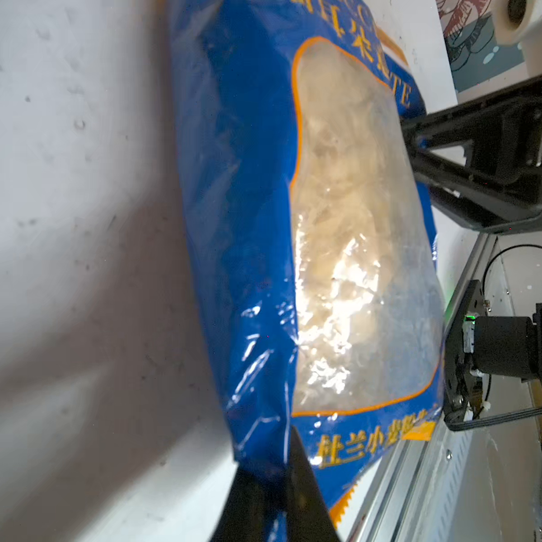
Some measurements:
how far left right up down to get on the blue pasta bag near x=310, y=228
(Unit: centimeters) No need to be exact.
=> right: 1 cm, then up: 5 cm
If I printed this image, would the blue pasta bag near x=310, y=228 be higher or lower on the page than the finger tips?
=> higher
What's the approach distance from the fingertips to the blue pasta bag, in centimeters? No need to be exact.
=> 3 cm
